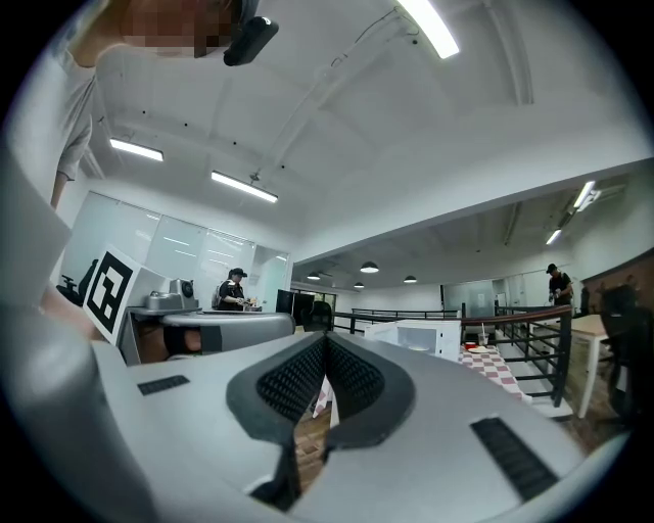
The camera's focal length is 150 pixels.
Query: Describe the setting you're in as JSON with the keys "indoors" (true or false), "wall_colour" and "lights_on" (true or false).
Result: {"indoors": true, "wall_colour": "white", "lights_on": true}
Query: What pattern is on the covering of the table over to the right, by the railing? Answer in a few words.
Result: Red and white checks
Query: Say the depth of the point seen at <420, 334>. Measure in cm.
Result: 104 cm.
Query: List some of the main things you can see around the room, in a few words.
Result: People, ceiling lights, dark railing, tables, chairs, black-and-white marker
